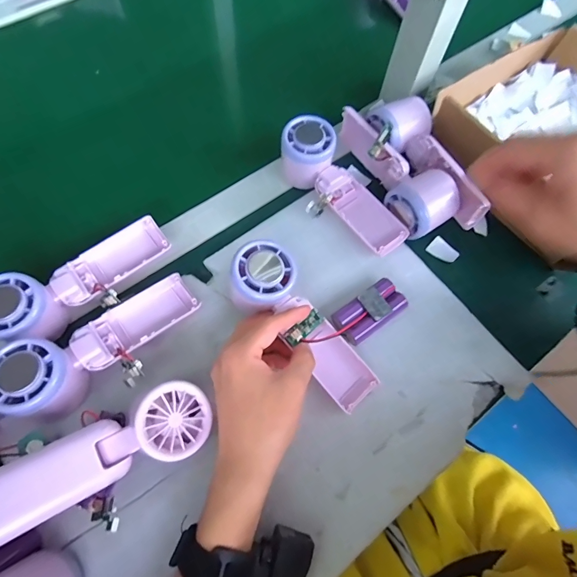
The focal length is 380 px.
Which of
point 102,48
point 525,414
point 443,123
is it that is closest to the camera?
point 443,123

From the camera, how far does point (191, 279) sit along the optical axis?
367mm

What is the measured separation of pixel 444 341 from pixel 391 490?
13.8 centimetres

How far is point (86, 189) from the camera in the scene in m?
0.784

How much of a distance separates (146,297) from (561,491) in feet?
4.194

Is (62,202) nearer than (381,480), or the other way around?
(381,480)

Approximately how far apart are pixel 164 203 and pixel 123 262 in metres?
0.539

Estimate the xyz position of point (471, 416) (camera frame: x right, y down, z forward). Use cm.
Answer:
(16.2, 11.4, 33.2)

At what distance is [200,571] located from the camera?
0.231m

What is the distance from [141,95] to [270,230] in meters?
0.573

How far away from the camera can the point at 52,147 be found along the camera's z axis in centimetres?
73.5

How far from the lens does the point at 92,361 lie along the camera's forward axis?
1.002 feet

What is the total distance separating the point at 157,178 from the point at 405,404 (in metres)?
0.732

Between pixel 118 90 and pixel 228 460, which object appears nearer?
pixel 228 460

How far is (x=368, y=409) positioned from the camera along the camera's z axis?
12.91 inches

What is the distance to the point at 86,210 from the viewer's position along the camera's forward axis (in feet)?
2.593

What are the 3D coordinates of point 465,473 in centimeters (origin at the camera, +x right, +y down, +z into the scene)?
(19.9, 20.8, 42.2)

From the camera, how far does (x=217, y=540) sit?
23.7 cm

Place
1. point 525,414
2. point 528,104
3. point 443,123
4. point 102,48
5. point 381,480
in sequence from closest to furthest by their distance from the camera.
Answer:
point 381,480, point 443,123, point 528,104, point 102,48, point 525,414

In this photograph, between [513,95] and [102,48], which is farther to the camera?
[102,48]

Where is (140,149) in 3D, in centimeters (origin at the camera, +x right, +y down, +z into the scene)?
(-31.9, -30.0, 81.0)

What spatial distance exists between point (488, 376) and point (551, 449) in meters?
0.975

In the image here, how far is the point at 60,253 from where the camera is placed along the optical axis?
29.80 inches
